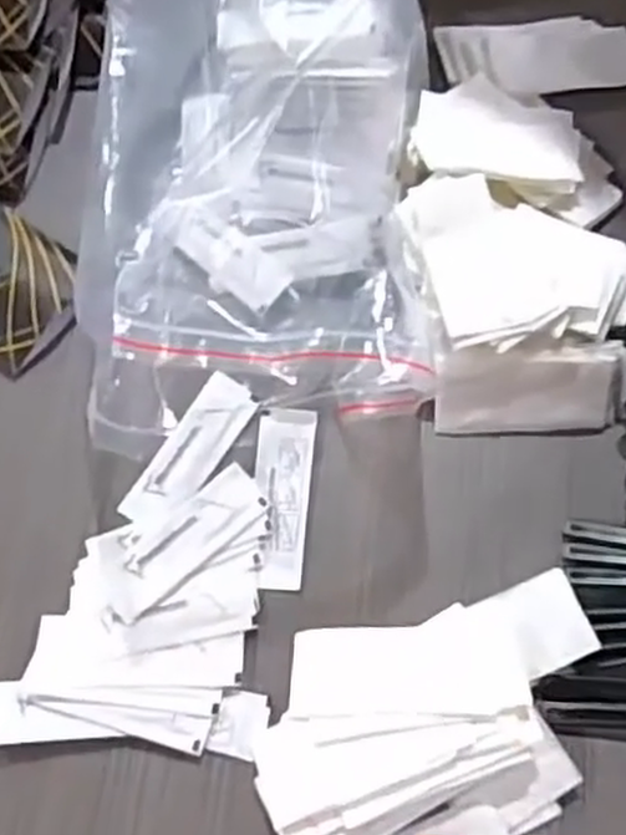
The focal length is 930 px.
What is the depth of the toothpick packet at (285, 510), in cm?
49.8
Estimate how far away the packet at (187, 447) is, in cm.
50.4
